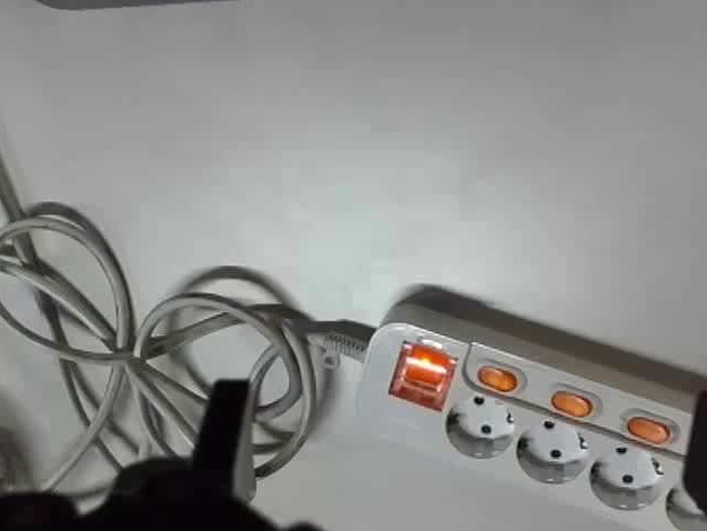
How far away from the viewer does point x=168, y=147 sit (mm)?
515 mm

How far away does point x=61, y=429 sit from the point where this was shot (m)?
0.596 m

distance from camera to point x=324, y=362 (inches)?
20.2 in

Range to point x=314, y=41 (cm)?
47.6 cm

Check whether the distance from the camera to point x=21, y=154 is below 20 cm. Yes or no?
no

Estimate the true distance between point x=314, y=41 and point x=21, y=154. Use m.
0.216 m

